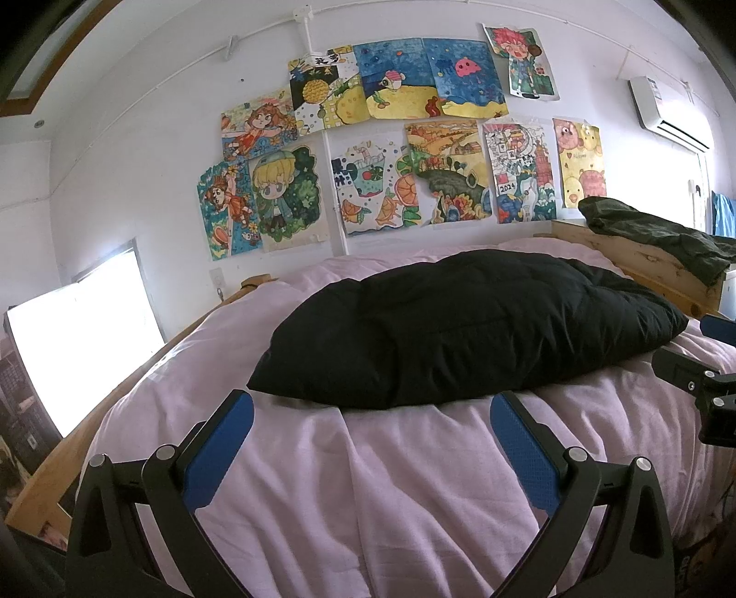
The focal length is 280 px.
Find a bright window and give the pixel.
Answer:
[78, 350]

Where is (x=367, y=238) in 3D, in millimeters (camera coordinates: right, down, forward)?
(-6, -242, 930)

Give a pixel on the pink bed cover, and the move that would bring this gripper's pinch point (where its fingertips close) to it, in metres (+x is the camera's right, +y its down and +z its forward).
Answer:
(368,483), offset (0.000, 0.089, 0.042)

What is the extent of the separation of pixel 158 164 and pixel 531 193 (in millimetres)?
1524

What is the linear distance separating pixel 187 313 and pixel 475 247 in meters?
1.224

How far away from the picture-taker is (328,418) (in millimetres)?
231

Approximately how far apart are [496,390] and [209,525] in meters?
0.276

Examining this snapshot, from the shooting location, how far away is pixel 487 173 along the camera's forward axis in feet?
2.694

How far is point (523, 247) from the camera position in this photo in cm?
71.8

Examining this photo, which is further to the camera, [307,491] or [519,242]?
[519,242]

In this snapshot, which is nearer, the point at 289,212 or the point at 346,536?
the point at 346,536

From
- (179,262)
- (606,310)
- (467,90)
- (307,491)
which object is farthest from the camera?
(179,262)

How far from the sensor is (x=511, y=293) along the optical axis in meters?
0.248

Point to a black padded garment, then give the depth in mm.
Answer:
[469, 322], 238 mm

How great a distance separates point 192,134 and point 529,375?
50.90 inches

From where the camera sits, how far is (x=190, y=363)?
13.41 inches

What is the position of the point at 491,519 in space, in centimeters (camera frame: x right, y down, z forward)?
(8.3, 14.2, 13.8)

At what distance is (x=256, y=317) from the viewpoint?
479 mm

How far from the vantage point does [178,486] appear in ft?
0.176

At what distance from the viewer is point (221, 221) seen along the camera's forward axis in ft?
3.048
